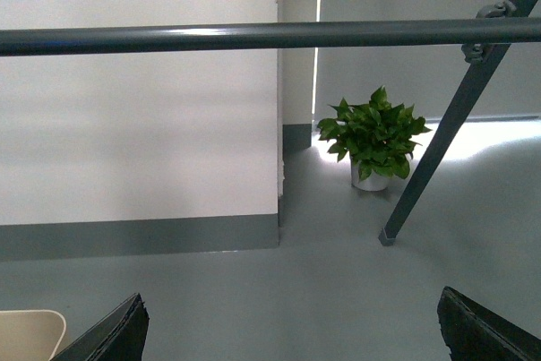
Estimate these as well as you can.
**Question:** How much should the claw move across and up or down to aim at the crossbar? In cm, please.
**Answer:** Shift 12.3 centimeters right and 5.0 centimeters up.

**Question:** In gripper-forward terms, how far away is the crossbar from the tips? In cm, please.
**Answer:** That'd be 35.7 centimeters.

